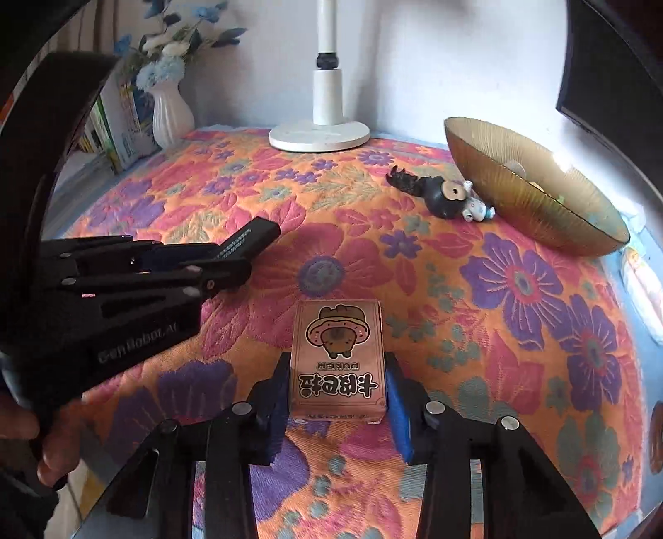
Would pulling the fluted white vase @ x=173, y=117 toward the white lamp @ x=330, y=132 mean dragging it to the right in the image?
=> yes
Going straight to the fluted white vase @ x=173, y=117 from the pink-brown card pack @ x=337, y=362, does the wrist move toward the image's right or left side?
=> left
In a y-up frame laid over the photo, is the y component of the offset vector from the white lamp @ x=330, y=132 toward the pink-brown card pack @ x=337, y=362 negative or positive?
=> negative
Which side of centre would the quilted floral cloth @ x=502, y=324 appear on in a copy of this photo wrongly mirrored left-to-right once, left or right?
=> left
